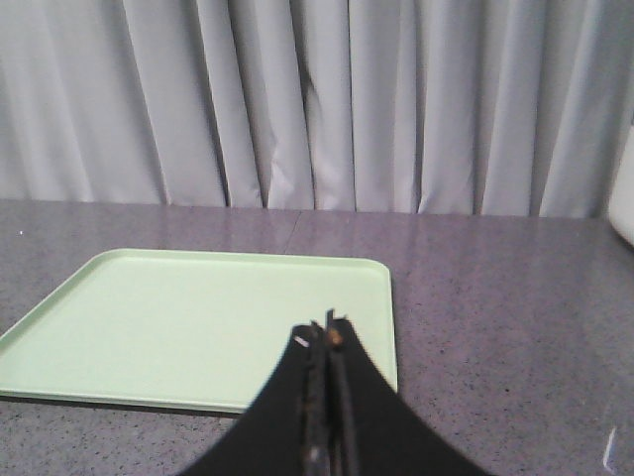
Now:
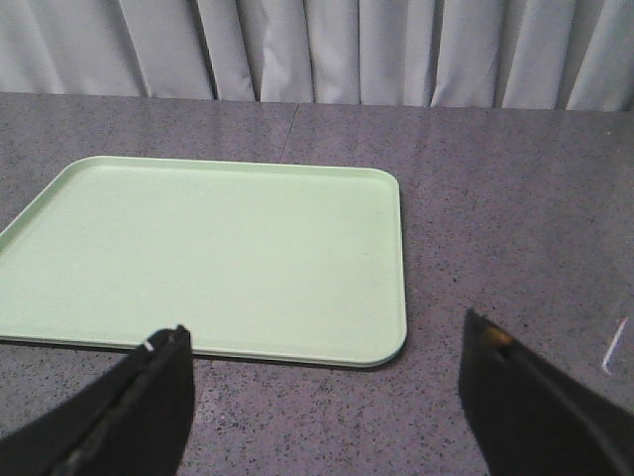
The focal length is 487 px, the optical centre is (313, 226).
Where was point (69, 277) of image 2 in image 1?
[91, 346]
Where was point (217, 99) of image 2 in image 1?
[229, 206]
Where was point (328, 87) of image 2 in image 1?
[327, 196]
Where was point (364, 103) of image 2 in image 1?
[359, 210]
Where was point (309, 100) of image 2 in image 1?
[310, 207]
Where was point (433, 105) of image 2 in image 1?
[420, 212]
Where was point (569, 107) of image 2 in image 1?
[541, 214]
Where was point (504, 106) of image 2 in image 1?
[483, 213]
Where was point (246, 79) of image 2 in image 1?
[255, 190]
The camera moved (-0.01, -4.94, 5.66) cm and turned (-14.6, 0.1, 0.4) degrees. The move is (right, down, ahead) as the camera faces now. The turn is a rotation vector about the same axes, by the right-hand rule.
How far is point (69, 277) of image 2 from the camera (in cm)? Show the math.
In image 1: (91, 346)
Lens distortion: small
Without the rotation = (91, 346) rotated by (14.6, -0.1, -0.4) degrees = (97, 221)
Parallax in y = 221 − 277 = -56 px
Pixels from centre = 221 − 226 = -5 px
Depth = (focal length × move down − pixels from centre × move ahead) ÷ parallax = (487 × (-4.94) − (-5) × 5.66) ÷ (-56) = (-2405.78 − (-28.3)) ÷ (-56) = -2377.48 ÷ (-56) = 42.5 cm
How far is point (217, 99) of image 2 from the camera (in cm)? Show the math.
In image 1: (229, 206)
Lens distortion: small
Without the rotation = (229, 206) rotated by (14.6, -0.1, -0.4) degrees = (224, 78)
Parallax in y = 78 − 99 = -21 px
Pixels from centre = 78 − 226 = -148 px
Depth = (focal length × move down − pixels from centre × move ahead) ÷ parallax = (487 × (-4.94) − (-148) × 5.66) ÷ (-21) = (-2405.78 − (-837.68)) ÷ (-21) = -1568.1 ÷ (-21) = 74.7 cm
